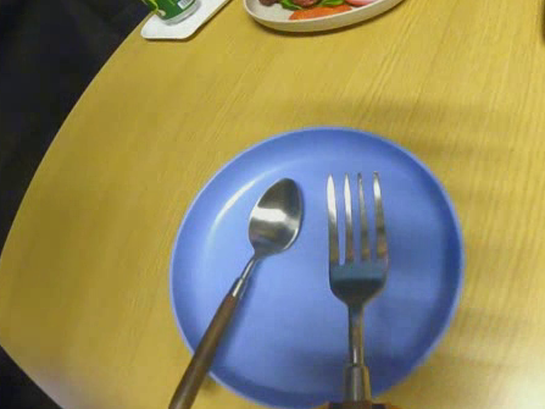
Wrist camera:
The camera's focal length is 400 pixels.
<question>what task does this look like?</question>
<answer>probably setting or clearing a table</answer>
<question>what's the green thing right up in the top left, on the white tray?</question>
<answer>looks like a drink can</answer>
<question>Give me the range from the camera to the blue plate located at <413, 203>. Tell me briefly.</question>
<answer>That's 0.247m.</answer>
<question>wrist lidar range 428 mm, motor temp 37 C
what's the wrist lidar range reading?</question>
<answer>The wrist lidar reads 428 mm.</answer>
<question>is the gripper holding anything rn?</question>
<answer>Can't tell, the gripper's fingers aren't clearly visible in this frame.</answer>
